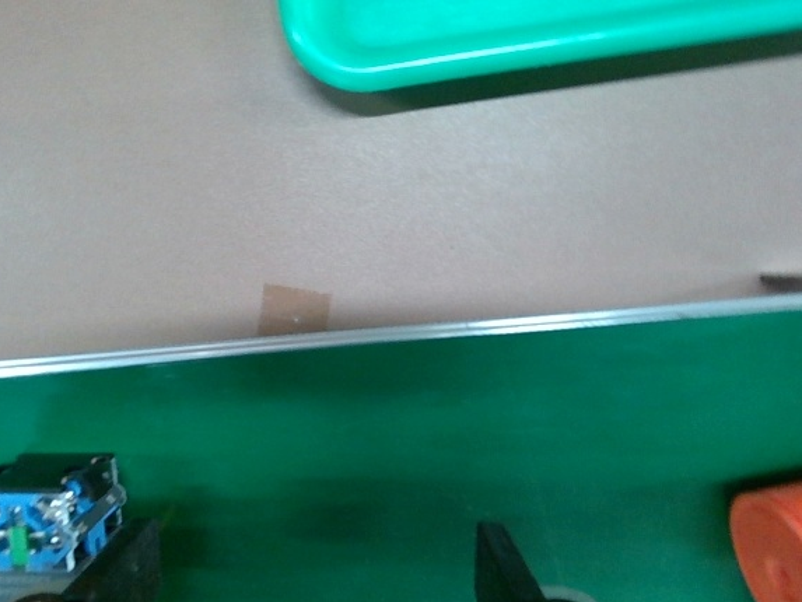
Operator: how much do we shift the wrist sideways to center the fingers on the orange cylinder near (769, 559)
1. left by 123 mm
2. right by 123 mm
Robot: 2
